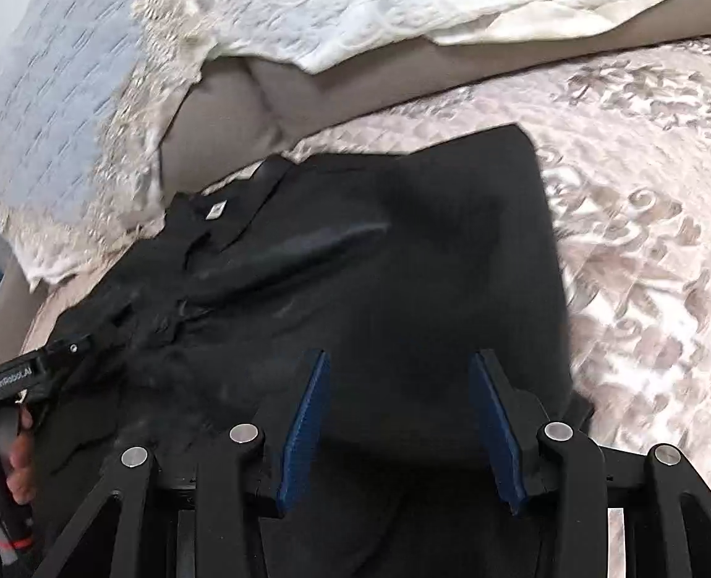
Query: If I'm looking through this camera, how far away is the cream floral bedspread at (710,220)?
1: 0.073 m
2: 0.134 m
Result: 2
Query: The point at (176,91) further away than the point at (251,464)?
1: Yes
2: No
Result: 1
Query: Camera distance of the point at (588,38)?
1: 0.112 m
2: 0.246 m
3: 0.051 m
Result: 2
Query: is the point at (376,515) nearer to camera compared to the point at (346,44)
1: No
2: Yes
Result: 2
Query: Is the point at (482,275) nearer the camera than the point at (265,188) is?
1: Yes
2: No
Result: 1
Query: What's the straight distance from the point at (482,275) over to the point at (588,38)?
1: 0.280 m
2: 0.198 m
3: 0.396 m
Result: 1
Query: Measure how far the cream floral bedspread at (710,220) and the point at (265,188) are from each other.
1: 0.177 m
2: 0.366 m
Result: 2
